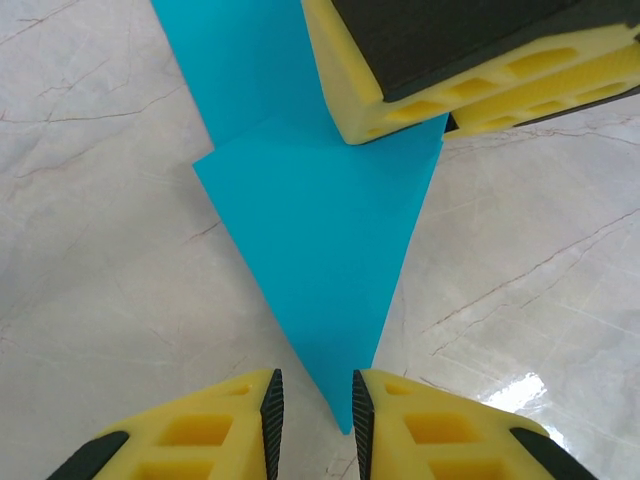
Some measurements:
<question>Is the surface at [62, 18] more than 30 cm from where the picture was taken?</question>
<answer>No</answer>
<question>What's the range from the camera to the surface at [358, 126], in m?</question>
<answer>0.088 m</answer>
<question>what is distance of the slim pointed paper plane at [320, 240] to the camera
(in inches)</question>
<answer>5.0 in</answer>
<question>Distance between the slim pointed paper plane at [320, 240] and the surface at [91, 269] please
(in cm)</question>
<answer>7.3 cm</answer>
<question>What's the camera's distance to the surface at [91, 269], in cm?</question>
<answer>12.3 cm</answer>
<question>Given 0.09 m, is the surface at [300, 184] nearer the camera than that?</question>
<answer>No</answer>
